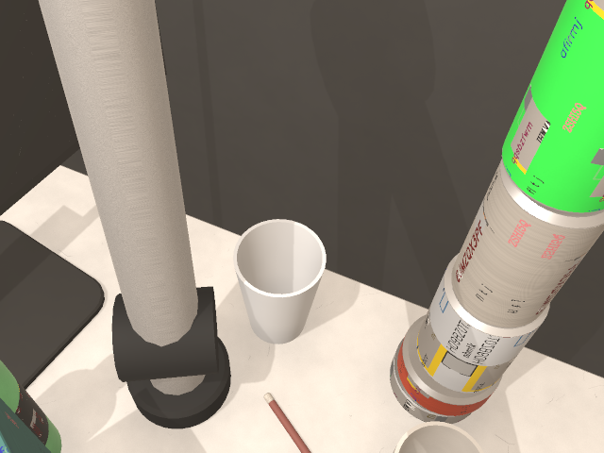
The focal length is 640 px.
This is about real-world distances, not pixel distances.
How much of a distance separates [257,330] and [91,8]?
0.375 metres

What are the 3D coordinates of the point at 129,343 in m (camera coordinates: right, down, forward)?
(-0.126, 0.086, 0.466)

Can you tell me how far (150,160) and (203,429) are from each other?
299 millimetres

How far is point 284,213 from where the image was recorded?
89.4 cm

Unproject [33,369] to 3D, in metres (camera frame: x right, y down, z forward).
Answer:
(-0.241, 0.128, 0.573)

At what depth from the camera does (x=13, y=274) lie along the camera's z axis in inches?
24.74

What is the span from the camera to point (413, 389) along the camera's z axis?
0.532 meters

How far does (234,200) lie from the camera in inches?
36.25

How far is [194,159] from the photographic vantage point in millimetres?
883

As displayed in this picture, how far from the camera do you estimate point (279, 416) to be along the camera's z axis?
0.562 meters

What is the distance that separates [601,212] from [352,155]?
16.99 inches

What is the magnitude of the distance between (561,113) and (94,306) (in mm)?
469

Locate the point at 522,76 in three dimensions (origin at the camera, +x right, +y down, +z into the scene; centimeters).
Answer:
(19.8, -13.4, 57.6)

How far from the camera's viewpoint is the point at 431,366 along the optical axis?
19.98 inches

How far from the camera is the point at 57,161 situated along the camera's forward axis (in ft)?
1.921

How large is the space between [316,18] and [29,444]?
44.3cm

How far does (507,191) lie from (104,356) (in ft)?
1.346

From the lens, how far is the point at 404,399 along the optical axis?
56.3cm
